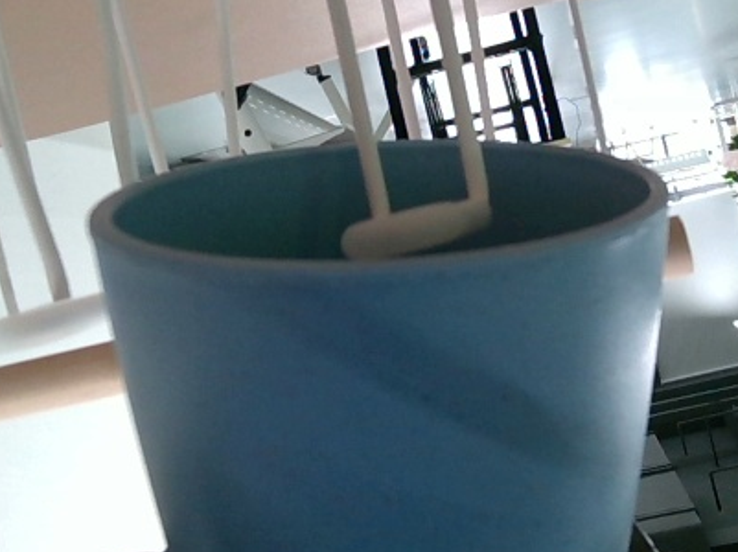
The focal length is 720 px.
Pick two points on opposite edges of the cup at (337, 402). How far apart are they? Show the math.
Physical span ≈ 6.6 cm
Endpoints: (131, 402), (648, 402)
Span in the image = 648 - 131 = 517 px
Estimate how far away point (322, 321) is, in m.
0.072
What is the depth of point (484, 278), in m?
0.074
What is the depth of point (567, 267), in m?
0.079
